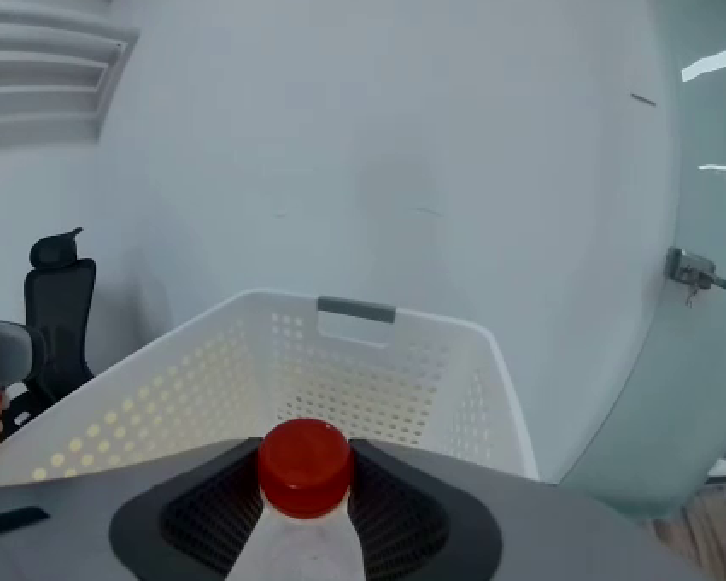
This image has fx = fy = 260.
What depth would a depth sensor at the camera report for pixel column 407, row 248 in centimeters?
72.8
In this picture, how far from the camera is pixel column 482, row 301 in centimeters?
71.6
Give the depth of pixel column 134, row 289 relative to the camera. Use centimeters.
112.2
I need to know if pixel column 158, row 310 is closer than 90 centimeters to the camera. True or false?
false
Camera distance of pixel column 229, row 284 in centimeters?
92.8
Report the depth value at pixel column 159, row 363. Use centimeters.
16.5
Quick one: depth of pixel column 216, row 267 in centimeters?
92.2
